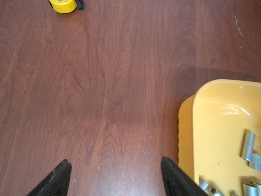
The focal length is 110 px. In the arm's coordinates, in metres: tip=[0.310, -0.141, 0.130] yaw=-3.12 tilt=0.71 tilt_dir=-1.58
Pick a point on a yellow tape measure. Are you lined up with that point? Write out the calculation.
Yellow tape measure: pixel (62, 2)
Spot straight below the gripper: (117, 140)
Gap right in the picture ~ -0.116 m
Gap up in the picture ~ 0.272 m
Picture right, in the arm's axes = (cos(yaw), sin(yaw)) = (cos(-3.12), sin(-3.12)) = (-1.000, -0.022)
Picture up, in the arm's axes = (-sin(yaw), cos(yaw)) = (0.022, -1.000)
Move = gap right * picture right + gap up * picture up = -0.116 * (-1.000, -0.022) + 0.272 * (0.022, -1.000) = (0.122, -0.269) m
Target = tip + move = (0.310, -0.141) + (0.122, -0.269) = (0.432, -0.410) m
Distance to move = sqrt(0.122**2 + (-0.269)**2) = 0.295 m
Lined up (within 0.02 m)? 0.295 >= 0.02, so no
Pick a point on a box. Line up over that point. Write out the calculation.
Box: pixel (220, 116)
Spot straight below the gripper: (117, 140)
Gap right in the picture ~ 0.202 m
Gap up in the picture ~ 0.042 m
Picture right, in the arm's axes = (cos(yaw), sin(yaw)) = (cos(-3.12), sin(-3.12)) = (-1.000, -0.022)
Picture up, in the arm's axes = (-sin(yaw), cos(yaw)) = (0.022, -1.000)
Move = gap right * picture right + gap up * picture up = 0.202 * (-1.000, -0.022) + 0.042 * (0.022, -1.000) = (-0.201, -0.046) m
Target = tip + move = (0.310, -0.141) + (-0.201, -0.046) = (0.109, -0.187) m
Distance to move = sqrt((-0.201)**2 + (-0.046)**2) = 0.206 m
Lined up before moving (within 0.02 m)? 0.206 >= 0.02, so no
